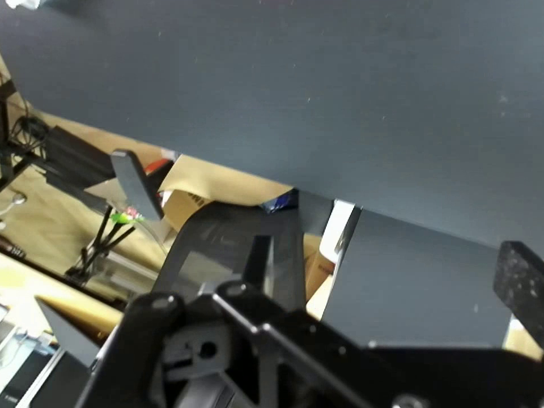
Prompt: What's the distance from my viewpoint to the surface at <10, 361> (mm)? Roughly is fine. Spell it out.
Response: three thousand eight hundred twenty-three millimetres

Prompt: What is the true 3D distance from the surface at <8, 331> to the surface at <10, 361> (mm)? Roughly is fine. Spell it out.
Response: three hundred fifteen millimetres

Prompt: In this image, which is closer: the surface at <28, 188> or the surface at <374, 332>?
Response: the surface at <374, 332>

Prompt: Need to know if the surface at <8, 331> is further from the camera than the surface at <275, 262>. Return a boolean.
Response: true

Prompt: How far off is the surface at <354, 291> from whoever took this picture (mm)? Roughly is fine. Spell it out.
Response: nine hundred ninety-six millimetres

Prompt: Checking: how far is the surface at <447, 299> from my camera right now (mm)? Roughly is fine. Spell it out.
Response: nine hundred eighty millimetres

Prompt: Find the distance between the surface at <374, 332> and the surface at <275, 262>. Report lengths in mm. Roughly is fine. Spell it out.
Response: three hundred eighteen millimetres

